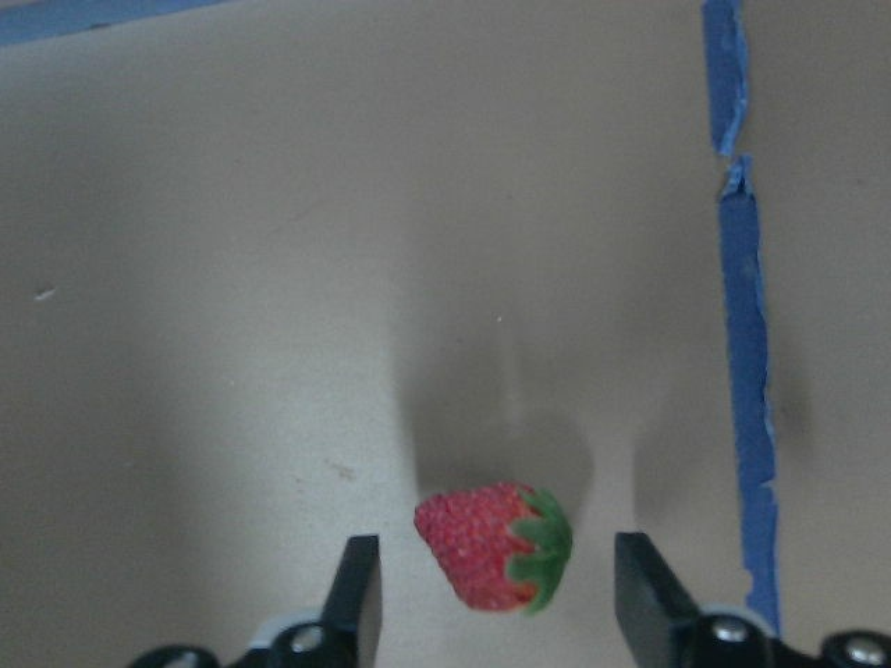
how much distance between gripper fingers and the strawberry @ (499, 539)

Estimated at 8 millimetres.

